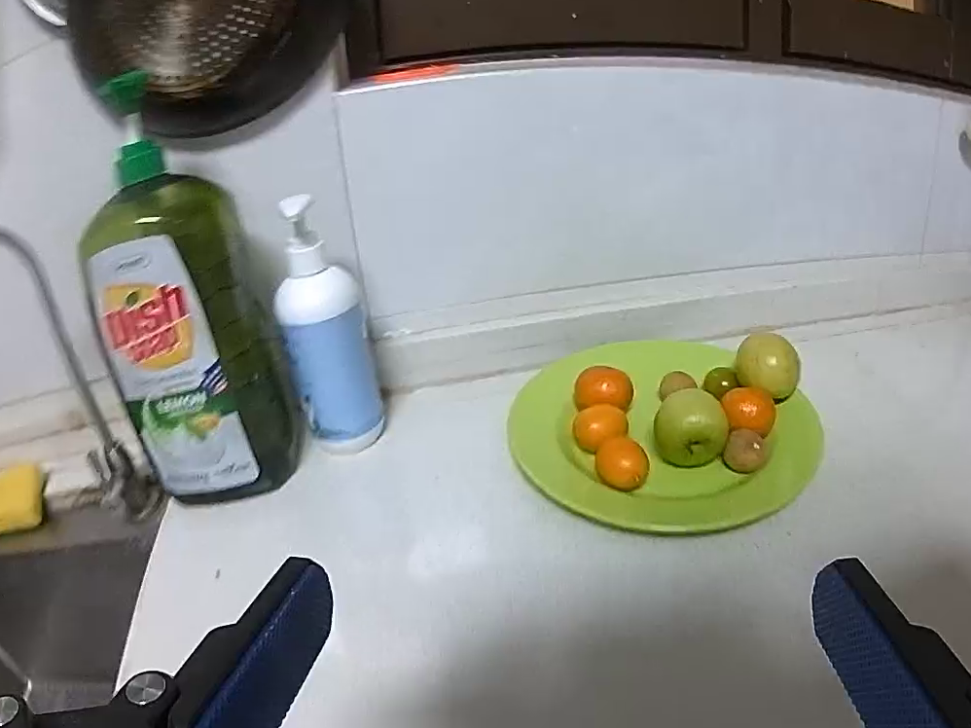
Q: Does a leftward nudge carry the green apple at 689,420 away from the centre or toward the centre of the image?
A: Toward the centre.
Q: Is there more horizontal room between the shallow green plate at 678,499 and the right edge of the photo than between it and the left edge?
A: No.
